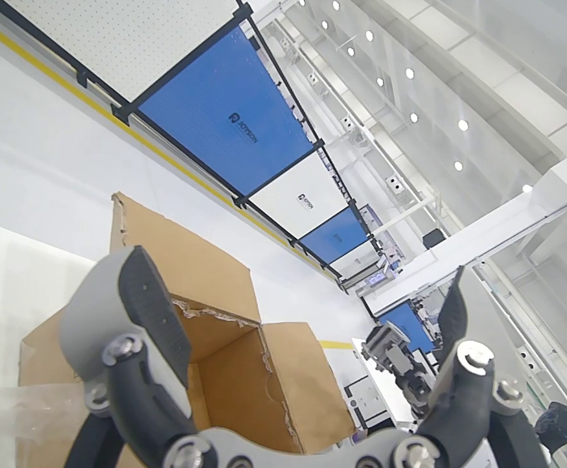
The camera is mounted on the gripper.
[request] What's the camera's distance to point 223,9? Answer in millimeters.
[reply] 2107 millimeters
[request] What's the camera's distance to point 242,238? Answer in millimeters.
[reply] 3165 millimeters
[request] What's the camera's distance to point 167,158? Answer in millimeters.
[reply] 2727 millimeters
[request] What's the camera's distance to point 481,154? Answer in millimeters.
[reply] 8122 millimeters
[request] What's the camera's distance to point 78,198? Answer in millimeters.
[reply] 1491 millimeters
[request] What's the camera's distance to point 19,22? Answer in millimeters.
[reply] 1772 millimeters
